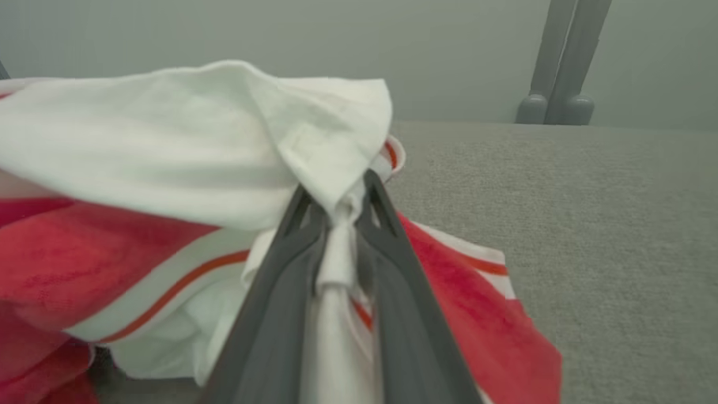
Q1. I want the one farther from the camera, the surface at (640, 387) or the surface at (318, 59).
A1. the surface at (318, 59)

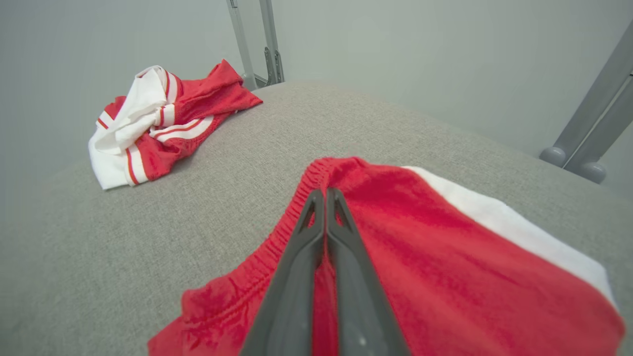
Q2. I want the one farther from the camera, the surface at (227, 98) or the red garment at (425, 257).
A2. the surface at (227, 98)

